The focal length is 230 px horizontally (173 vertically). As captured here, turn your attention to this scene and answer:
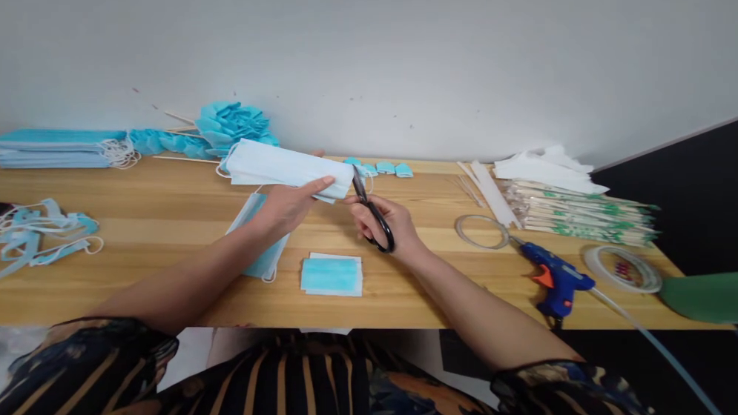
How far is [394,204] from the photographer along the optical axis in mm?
313

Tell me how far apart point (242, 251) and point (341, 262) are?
0.139 m

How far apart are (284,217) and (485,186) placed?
1.354ft

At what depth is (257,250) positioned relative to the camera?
26.4cm

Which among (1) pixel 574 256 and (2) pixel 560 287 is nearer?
(2) pixel 560 287

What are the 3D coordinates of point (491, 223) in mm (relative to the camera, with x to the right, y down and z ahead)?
(206, 37, 452)

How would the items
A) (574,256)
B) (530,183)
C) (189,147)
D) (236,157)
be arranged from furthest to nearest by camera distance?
(530,183) > (574,256) > (189,147) > (236,157)

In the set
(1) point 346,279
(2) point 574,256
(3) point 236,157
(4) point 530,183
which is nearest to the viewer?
(3) point 236,157

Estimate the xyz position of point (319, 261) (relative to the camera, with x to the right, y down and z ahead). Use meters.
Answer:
(-0.071, 0.102, 0.323)

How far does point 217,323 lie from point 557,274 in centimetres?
47.2

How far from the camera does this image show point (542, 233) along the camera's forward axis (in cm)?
46.2

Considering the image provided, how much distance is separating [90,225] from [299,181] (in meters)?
0.322

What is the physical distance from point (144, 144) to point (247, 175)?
268 mm

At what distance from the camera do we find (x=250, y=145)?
277 mm

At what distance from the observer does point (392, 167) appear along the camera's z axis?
19.21 inches

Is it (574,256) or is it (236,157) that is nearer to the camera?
(236,157)

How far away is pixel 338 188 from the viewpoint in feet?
0.987

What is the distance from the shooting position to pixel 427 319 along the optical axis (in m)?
0.323

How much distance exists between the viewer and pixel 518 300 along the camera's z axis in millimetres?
370

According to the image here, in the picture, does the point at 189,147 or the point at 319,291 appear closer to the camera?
the point at 319,291

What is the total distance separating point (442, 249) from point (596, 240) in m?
0.283

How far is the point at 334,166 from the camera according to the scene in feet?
0.967

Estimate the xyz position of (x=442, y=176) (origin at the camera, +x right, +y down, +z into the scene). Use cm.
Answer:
(14.3, -8.3, 50.9)
